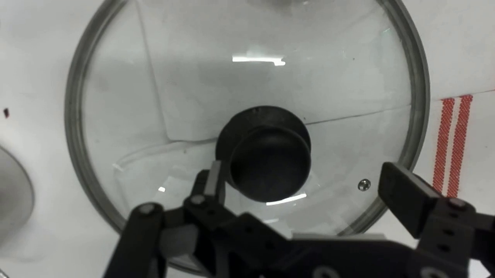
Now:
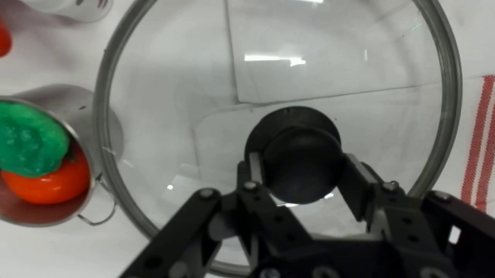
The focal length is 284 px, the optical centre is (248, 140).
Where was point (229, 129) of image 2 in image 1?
[161, 173]
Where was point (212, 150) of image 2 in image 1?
[144, 198]
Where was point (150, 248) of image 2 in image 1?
on the gripper
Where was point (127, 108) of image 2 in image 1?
[31, 156]
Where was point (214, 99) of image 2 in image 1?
[140, 140]
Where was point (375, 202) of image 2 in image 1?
on the gripper
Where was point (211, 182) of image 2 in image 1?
hidden
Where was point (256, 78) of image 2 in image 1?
[189, 113]
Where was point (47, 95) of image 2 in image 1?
out of view
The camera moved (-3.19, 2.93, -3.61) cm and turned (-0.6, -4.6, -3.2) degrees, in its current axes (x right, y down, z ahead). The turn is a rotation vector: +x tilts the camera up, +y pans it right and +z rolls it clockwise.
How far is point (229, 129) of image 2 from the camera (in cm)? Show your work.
Match in image 1: (161, 173)
Lens distortion: small
Corrected for the turn = (161, 173) rotated by (0.6, 4.6, 3.2) degrees = (184, 165)
Disparity in x = 184 - 229 = -45 px
Pixels from centre = 184 - 248 = -64 px
Depth = (focal length * move right - pixels from centre * move ahead) / disparity = (284 * (-3.19) - (-64) * (-3.61)) / (-45) = (-905.96 - 231.04) / (-45) = -1137 / (-45) = 25.3 cm
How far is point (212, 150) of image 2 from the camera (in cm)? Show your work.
Match in image 1: (144, 198)
Lens distortion: small
Corrected for the turn = (144, 198) rotated by (0.6, 4.6, 3.2) degrees = (166, 188)
Disparity in x = 166 - 212 = -46 px
Pixels from centre = 166 - 248 = -82 px
Depth = (focal length * move right - pixels from centre * move ahead) / disparity = (284 * (-3.19) - (-82) * (-3.61)) / (-46) = (-905.96 - 296.02) / (-46) = -1201.98 / (-46) = 26.1 cm
